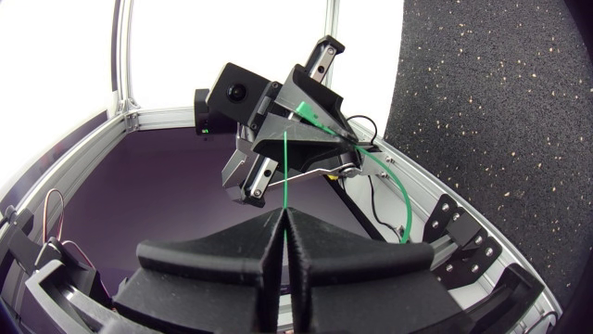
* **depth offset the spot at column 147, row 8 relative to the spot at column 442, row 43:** 205 millimeters
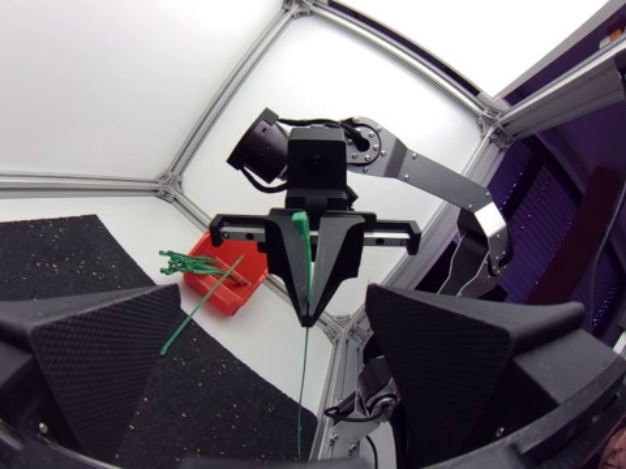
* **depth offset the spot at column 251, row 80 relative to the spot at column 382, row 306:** 694 millimeters
